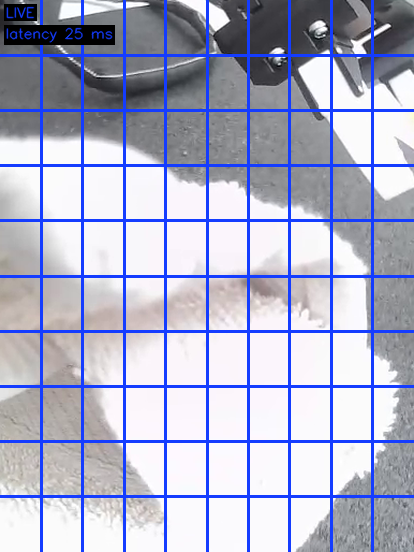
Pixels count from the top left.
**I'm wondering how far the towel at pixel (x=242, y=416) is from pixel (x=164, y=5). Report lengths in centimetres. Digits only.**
40.2

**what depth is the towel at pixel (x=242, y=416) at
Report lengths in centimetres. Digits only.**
18.5

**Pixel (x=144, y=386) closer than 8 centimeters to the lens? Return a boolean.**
False

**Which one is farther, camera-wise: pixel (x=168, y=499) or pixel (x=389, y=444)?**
pixel (x=389, y=444)

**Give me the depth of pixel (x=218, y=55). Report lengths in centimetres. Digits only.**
43.7

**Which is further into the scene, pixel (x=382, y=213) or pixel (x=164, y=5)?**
pixel (x=164, y=5)

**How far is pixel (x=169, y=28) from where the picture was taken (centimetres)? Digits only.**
45.3

